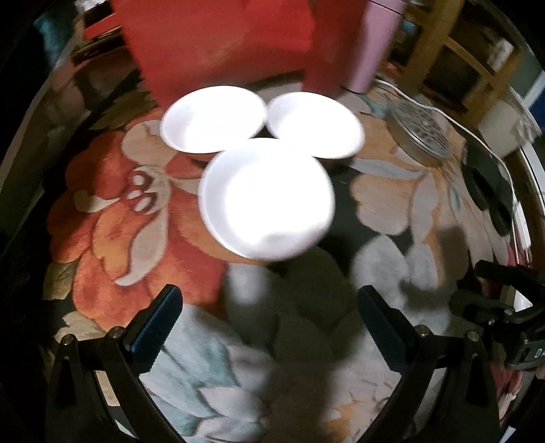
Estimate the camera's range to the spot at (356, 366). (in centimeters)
The spot at (356, 366) sits about 16.6 cm away.

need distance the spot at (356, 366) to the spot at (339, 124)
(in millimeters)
273 mm or so.

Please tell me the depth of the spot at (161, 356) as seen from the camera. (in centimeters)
It's 15.5 cm away.

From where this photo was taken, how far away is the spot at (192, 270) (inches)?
It's 7.4 in away.

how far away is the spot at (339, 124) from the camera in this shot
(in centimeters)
Looks like 22.4 cm.

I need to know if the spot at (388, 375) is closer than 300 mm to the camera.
Yes

